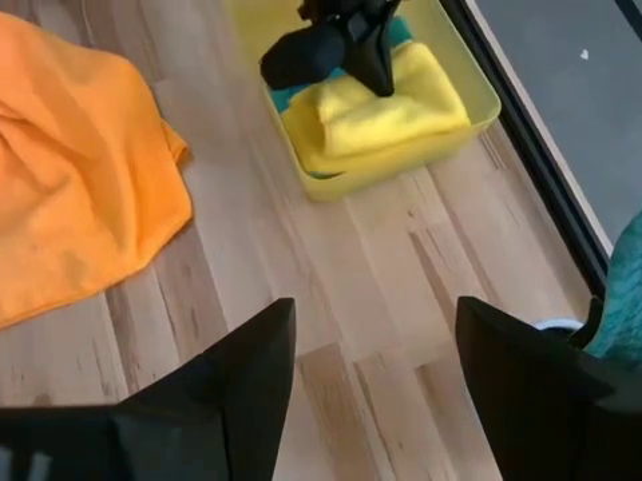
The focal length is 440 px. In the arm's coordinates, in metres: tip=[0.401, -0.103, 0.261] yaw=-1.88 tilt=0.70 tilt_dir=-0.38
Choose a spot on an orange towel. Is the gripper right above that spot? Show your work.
Orange towel: pixel (47, 206)
Where the gripper would land: (333, 372)
Offset right in the picture ≈ -0.239 m
Offset up in the picture ≈ 0.126 m
Picture right, in the arm's axes = (cos(yaw), sin(yaw)) = (cos(-1.88), sin(-1.88)) = (-0.304, -0.953)
Picture up, in the arm's axes = (-sin(yaw), cos(yaw)) = (0.953, -0.304)
Move = offset right × picture right + offset up × picture up = -0.239 × (-0.304, -0.953) + 0.126 × (0.953, -0.304) = (0.193, 0.189) m
Goal = tip + move = (0.401, -0.103) + (0.193, 0.189) = (0.594, 0.086) m
Length of the move = √(0.193² + 0.189²) = 0.270 m
Lined up (within 0.02 m)? 0.270 ≥ 0.02, so no
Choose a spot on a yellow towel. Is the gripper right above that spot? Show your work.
Yellow towel: pixel (348, 124)
Where the gripper would land: (333, 372)
Offset right in the picture ≈ 0.008 m
Offset up in the picture ≈ 0.197 m
Picture right, in the arm's axes = (cos(yaw), sin(yaw)) = (cos(-1.88), sin(-1.88)) = (-0.304, -0.953)
Picture up, in the arm's axes = (-sin(yaw), cos(yaw)) = (0.953, -0.304)
Move = offset right × picture right + offset up × picture up = 0.008 × (-0.304, -0.953) + 0.197 × (0.953, -0.304) = (0.185, -0.068) m
Goal = tip + move = (0.401, -0.103) + (0.185, -0.068) = (0.586, -0.171) m
Length of the move = √(0.185² + (-0.068)²) = 0.197 m
Lined up (within 0.02 m)? 0.197 ≥ 0.02, so no
